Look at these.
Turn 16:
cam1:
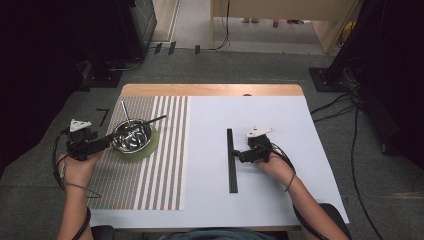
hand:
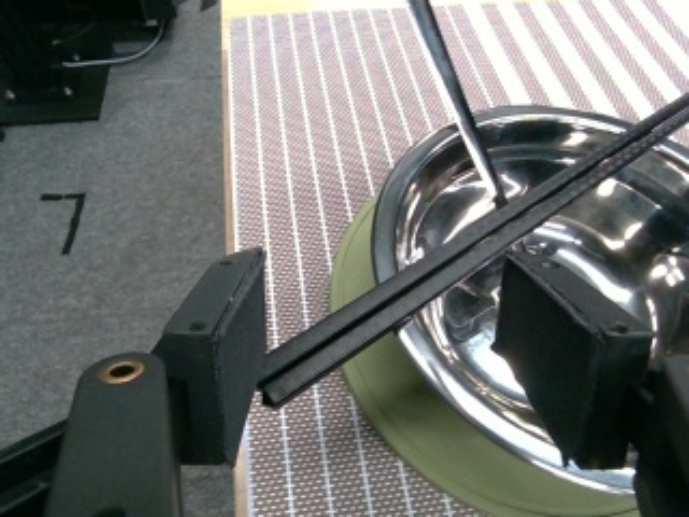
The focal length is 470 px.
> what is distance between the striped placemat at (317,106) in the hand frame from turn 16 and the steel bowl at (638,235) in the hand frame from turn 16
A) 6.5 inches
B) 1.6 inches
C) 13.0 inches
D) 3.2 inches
A
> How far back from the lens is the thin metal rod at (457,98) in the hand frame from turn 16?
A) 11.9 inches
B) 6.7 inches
B
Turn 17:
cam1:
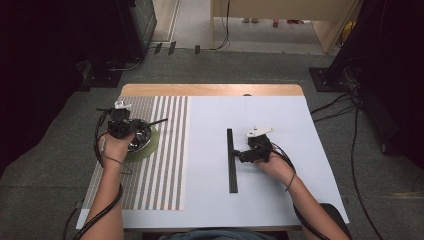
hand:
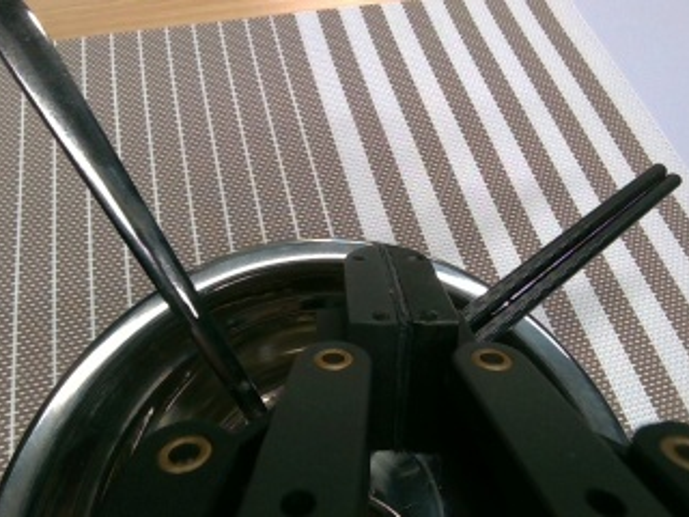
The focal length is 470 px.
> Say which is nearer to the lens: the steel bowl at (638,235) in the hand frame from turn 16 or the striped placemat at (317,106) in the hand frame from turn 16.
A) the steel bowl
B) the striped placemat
A
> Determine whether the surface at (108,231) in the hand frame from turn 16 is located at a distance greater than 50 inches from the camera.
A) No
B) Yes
A
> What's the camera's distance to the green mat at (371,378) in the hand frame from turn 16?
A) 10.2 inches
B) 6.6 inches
B
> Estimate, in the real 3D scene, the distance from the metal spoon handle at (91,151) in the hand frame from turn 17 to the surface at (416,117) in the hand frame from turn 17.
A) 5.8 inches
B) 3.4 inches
A
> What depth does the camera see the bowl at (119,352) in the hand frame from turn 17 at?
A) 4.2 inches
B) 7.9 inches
A
